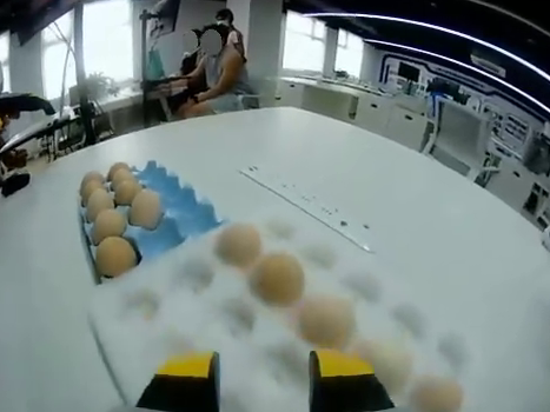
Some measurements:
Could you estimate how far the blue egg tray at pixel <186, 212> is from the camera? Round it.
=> 28 cm
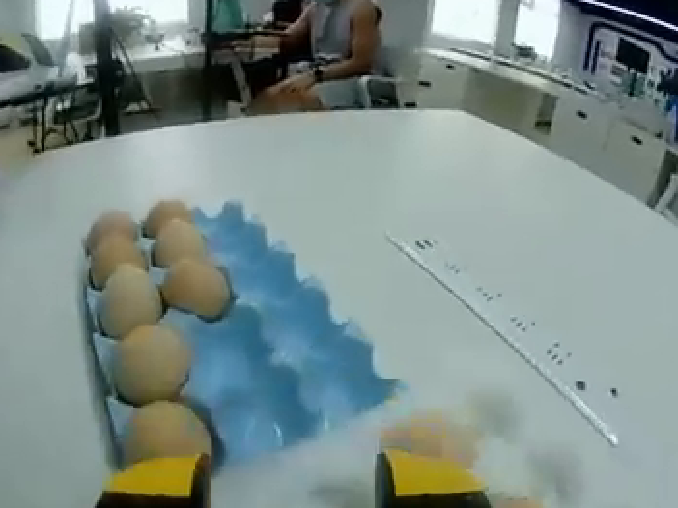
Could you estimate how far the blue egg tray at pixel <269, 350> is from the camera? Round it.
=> 22 cm
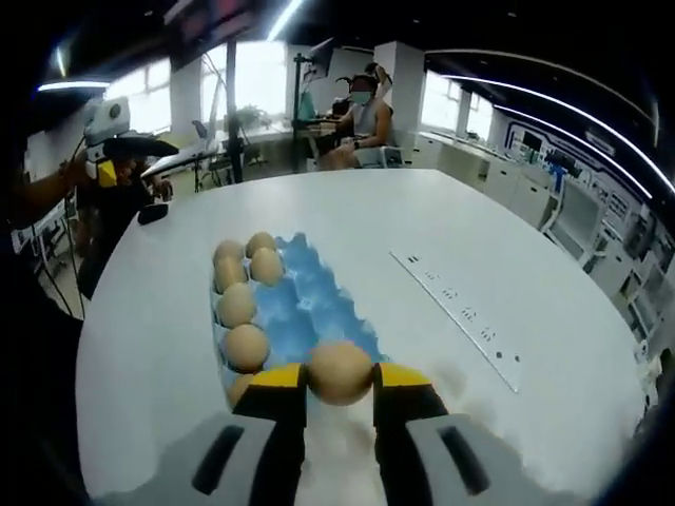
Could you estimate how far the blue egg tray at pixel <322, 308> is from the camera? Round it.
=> 23 cm
